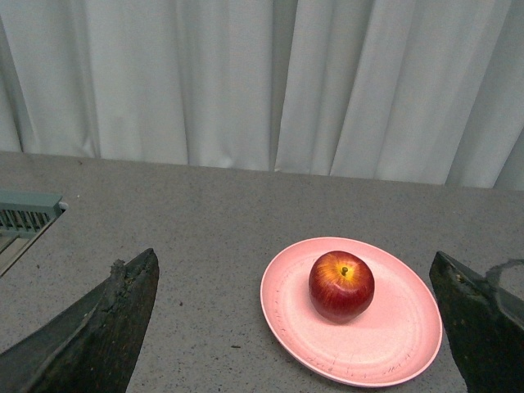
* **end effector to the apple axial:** 20.9 centimetres
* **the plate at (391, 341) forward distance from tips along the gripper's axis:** 17.5 centimetres
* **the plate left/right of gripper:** right
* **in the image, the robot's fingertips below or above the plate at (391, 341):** above
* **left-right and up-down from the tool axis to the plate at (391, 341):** right: 14.7 centimetres; down: 27.5 centimetres
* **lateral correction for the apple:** right: 8.4 centimetres
